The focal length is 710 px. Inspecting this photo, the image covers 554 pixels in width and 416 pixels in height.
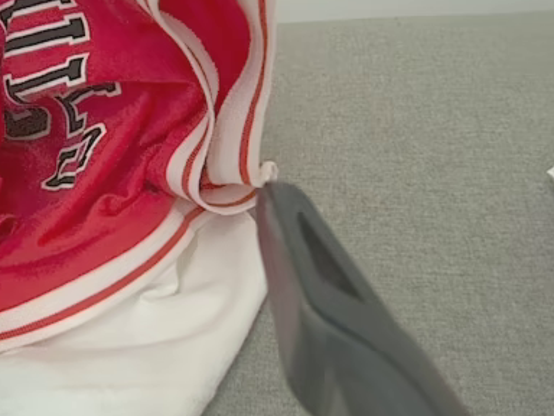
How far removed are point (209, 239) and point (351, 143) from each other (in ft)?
0.296

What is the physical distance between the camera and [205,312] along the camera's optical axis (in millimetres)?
253

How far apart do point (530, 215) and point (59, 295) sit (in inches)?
7.37

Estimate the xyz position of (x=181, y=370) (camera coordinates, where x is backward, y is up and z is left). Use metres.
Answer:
(-0.232, -0.052, 0.031)

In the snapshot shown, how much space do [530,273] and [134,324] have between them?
0.478 feet

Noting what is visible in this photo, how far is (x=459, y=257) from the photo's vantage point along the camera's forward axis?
0.950 feet

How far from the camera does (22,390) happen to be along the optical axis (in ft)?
0.745

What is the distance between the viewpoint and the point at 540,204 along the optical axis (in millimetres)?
311

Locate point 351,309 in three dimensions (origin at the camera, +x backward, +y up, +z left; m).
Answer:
(-0.088, -0.012, -0.008)

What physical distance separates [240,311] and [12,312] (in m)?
0.083

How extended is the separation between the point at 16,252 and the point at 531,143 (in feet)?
0.754

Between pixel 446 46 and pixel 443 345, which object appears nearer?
pixel 443 345

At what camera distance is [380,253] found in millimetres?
291

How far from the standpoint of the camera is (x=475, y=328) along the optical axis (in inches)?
10.49

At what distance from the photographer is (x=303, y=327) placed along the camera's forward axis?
88mm

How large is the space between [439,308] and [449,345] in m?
0.016

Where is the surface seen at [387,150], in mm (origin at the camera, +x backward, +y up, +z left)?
(-339, 27, -49)

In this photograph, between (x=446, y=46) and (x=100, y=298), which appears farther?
(x=446, y=46)

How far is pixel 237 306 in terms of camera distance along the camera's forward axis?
25.3 cm

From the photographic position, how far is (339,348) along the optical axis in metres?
0.084
